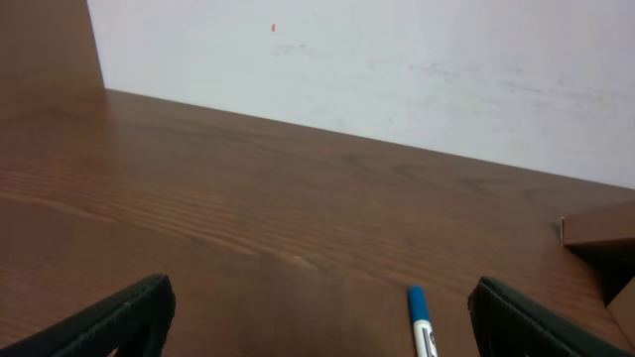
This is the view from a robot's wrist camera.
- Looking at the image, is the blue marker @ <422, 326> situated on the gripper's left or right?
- Right
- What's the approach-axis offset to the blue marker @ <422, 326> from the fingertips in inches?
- 4.5 in
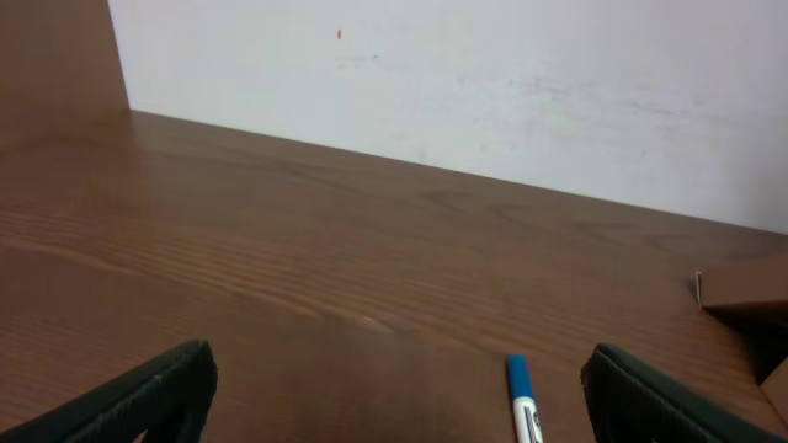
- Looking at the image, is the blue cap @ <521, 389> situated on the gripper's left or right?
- Right
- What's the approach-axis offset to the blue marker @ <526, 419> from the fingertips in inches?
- 4.1 in
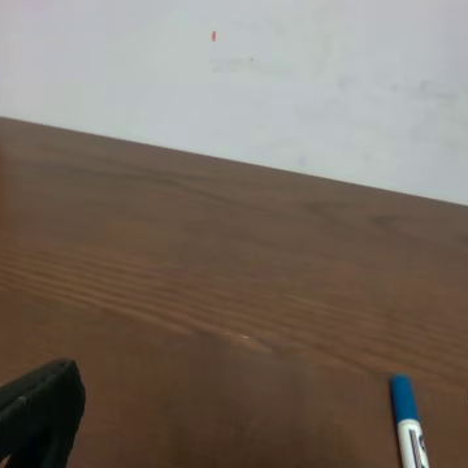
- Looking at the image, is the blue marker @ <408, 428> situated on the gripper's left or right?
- Right
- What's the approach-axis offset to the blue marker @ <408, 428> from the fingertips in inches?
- 4.5 in
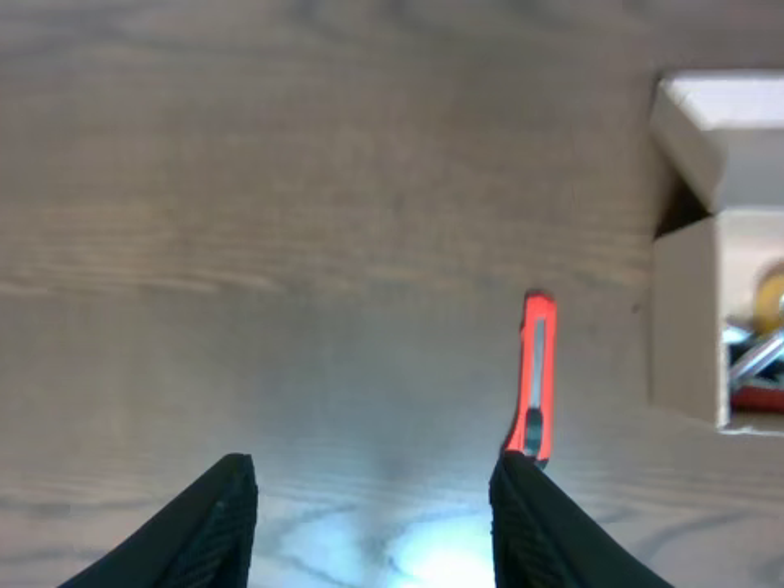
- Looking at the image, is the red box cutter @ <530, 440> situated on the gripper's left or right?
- Right
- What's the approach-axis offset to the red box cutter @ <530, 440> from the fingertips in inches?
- 10.3 in
